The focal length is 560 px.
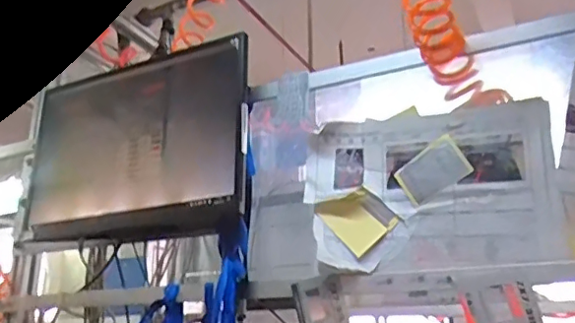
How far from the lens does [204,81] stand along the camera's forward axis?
83.8 cm

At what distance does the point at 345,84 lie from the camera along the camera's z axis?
0.778 m

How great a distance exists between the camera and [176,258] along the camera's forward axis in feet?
4.509

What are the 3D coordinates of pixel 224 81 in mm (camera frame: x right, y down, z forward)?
(-91, -116, 815)

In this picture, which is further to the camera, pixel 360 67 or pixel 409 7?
pixel 360 67

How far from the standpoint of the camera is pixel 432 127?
694mm

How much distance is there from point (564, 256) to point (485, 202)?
0.101 metres

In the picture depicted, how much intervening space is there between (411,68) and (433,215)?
19.6 cm

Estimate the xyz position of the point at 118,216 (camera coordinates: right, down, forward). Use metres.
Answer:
(-0.254, 0.082, 0.844)

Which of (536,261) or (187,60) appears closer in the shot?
(536,261)

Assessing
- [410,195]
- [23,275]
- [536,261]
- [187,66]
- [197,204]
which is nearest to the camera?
[536,261]

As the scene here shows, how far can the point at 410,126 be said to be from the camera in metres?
0.706

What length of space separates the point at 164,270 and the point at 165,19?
1.977 feet

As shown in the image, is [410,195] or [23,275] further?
[23,275]

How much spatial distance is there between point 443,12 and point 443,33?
0.115ft

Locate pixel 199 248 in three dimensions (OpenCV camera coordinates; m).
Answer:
(-0.221, 0.218, 1.408)

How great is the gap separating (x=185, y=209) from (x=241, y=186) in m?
0.097

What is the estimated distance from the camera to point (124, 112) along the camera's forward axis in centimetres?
91.9

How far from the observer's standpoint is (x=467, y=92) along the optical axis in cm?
73.2

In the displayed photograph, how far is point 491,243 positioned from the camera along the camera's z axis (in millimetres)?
655

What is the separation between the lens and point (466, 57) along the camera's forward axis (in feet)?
2.276

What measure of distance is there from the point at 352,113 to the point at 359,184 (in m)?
0.119

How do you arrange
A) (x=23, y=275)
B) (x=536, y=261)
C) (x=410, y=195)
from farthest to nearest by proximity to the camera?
(x=23, y=275) → (x=410, y=195) → (x=536, y=261)
